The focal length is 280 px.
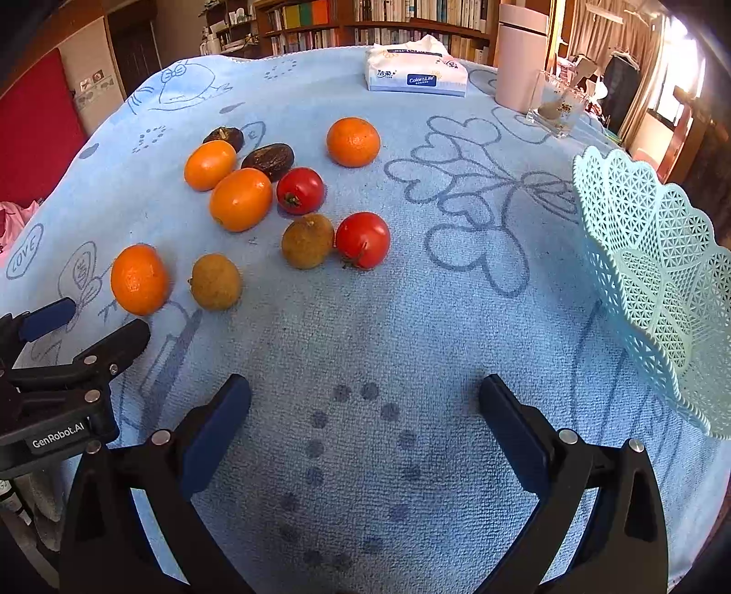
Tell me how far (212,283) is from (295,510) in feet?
0.335

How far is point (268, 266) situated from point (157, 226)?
11.5cm

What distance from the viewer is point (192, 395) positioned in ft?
0.342

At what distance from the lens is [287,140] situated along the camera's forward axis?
0.698 feet

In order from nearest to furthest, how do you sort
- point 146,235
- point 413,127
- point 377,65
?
point 146,235, point 413,127, point 377,65

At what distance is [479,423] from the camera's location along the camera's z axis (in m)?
0.099

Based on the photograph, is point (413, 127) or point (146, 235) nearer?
point (146, 235)

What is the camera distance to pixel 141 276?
11.2 cm

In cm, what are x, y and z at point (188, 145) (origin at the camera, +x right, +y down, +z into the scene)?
(-19.1, -16.9, 23.1)

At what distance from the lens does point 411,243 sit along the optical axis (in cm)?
14.8

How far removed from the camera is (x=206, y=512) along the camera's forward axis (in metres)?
0.075

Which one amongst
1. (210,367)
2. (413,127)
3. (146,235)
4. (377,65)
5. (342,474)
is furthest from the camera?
(377,65)

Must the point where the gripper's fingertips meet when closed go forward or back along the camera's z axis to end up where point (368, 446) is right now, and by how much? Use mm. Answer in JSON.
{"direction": "back", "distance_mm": 33}

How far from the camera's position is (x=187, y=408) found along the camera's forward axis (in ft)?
0.330

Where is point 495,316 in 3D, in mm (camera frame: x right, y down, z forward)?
(64, 8, 124)

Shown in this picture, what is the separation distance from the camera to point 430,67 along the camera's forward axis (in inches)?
9.74

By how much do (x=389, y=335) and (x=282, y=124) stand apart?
0.771ft

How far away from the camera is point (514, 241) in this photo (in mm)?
147

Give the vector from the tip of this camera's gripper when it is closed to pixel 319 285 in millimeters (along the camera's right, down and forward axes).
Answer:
(-22, -43, 6)

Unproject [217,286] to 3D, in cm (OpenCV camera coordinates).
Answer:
(-6.6, -0.6, 11.6)

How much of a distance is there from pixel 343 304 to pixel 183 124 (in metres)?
0.358

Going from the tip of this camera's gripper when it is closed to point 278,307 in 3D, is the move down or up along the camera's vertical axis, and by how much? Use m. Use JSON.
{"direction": "up", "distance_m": 0.033}

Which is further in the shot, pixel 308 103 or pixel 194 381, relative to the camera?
pixel 308 103

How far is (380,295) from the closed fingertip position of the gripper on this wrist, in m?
0.039

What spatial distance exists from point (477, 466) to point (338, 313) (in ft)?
0.295

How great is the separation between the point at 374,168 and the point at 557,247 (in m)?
0.137

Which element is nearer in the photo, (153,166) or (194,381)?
(194,381)
